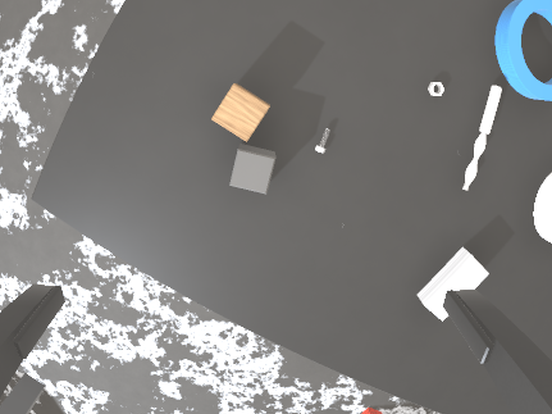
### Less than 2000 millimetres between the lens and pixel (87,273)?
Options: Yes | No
Yes

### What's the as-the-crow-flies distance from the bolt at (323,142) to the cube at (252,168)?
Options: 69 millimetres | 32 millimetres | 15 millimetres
69 millimetres

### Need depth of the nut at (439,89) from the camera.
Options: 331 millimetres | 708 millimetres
331 millimetres

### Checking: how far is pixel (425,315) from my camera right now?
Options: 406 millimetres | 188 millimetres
406 millimetres

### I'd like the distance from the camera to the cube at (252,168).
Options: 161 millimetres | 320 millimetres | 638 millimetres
320 millimetres

